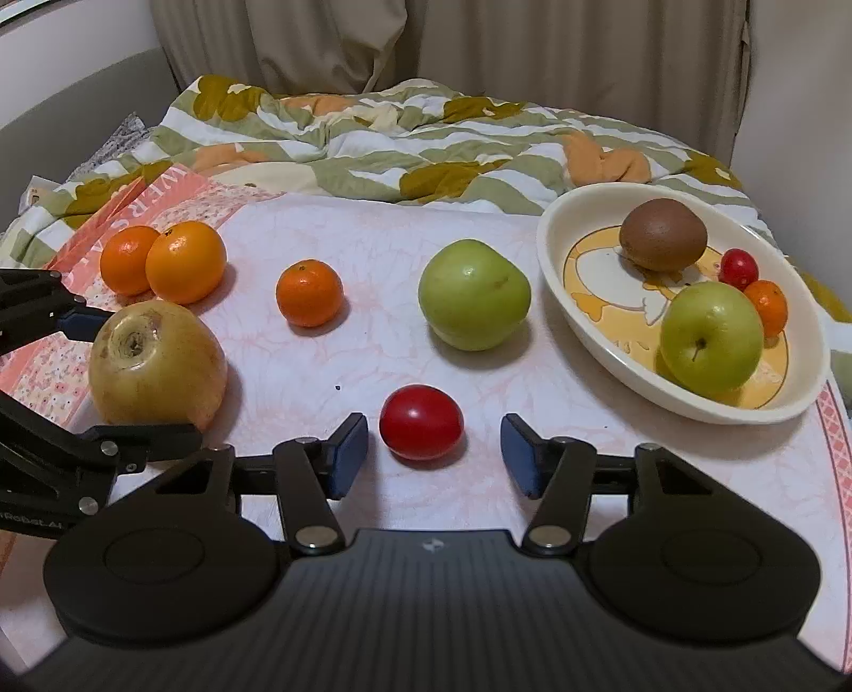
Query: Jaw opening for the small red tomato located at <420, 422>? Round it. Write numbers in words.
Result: Three centimetres.
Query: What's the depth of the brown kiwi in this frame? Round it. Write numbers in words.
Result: Twenty-one centimetres.
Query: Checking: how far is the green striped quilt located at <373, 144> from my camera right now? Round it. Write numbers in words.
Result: Seventy-nine centimetres.
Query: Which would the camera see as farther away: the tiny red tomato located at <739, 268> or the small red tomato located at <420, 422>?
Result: The tiny red tomato.
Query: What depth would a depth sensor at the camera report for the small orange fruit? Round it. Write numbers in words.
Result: Seventeen centimetres.
